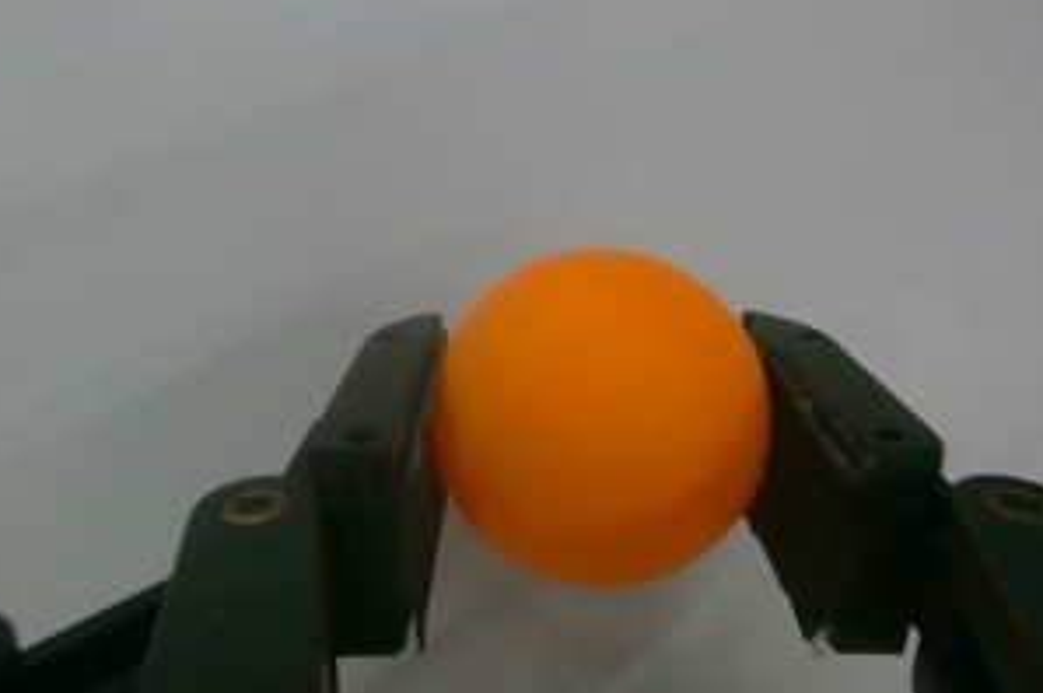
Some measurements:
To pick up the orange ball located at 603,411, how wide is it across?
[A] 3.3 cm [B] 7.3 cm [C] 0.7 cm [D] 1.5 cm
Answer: [A]
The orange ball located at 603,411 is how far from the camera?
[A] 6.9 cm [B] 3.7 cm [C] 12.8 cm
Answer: [A]
